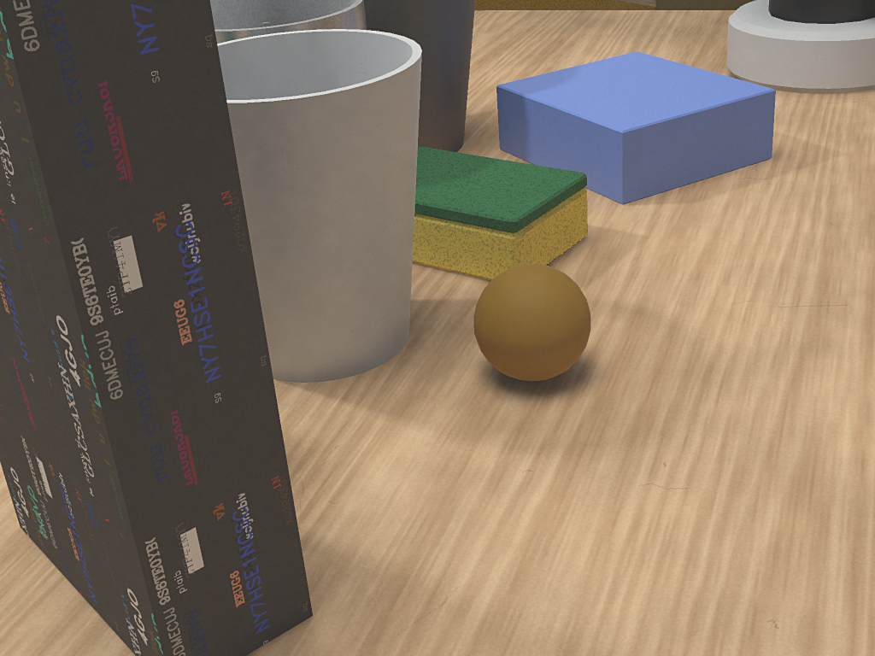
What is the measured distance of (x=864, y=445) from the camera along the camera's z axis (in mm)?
344

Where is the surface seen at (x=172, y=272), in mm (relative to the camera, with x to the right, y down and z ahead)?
(-55, -11, 236)

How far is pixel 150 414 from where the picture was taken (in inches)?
9.58

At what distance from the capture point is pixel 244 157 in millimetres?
355

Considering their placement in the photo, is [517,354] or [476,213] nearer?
[517,354]

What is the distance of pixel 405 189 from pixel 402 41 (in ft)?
0.177

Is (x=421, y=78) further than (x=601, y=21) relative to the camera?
No

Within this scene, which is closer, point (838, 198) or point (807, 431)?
point (807, 431)

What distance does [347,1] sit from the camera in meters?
0.521

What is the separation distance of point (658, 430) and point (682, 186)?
8.41 inches

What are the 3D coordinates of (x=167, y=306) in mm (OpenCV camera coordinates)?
(-56, -5, 238)

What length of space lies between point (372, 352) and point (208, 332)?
0.161 meters

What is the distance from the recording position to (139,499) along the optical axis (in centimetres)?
24.8

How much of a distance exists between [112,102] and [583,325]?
7.82 inches

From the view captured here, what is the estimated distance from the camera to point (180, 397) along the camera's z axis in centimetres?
24.7

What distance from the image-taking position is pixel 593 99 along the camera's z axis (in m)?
0.557

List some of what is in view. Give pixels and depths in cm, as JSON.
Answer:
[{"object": "sponge", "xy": [494, 213], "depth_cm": 45.2}, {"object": "ball", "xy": [532, 322], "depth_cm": 36.8}]

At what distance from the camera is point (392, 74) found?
14.12 inches
